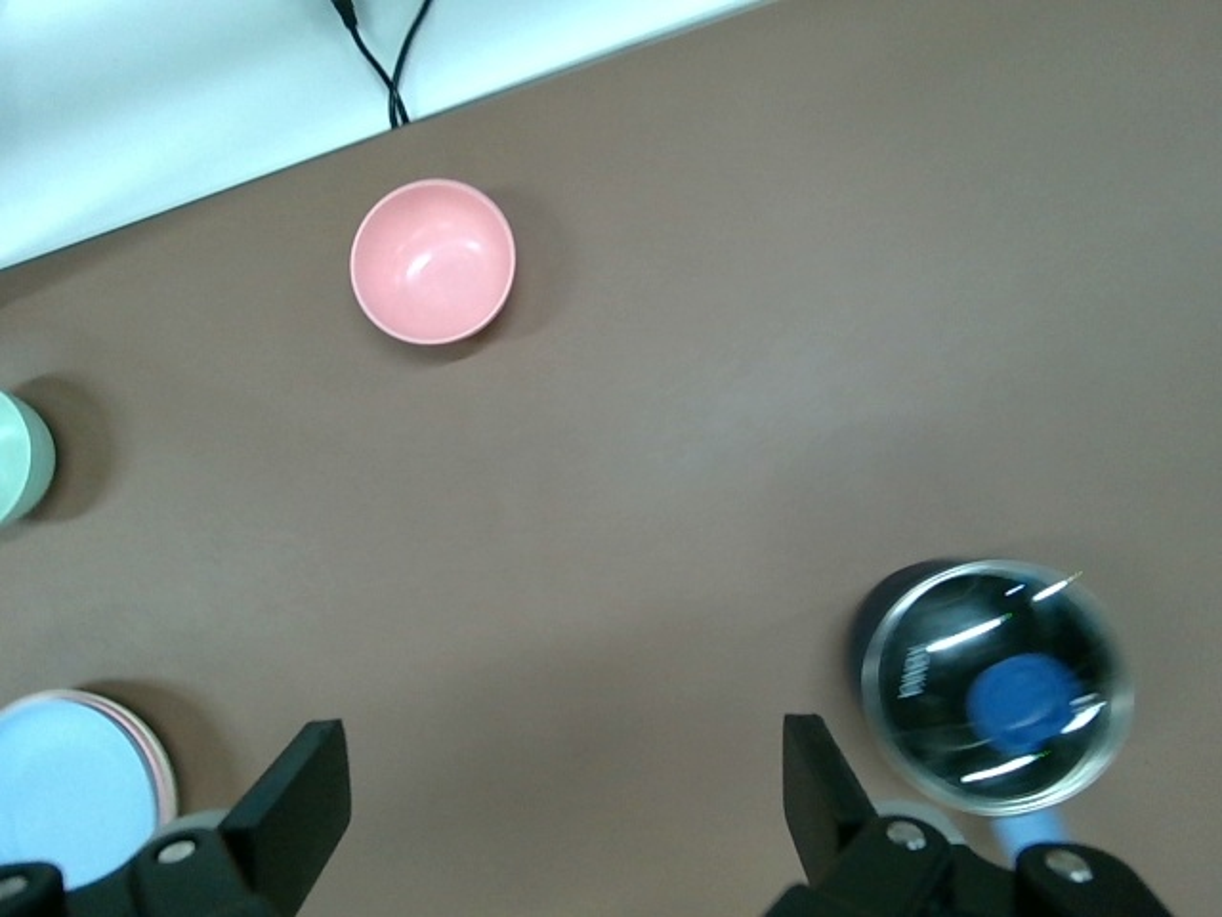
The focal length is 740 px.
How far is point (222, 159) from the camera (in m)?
0.661
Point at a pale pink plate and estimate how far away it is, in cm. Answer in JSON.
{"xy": [434, 243], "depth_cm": 63.1}
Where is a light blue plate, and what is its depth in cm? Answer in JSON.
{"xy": [79, 791], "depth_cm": 61.4}
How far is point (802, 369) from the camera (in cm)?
61.4
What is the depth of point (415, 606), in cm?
63.1
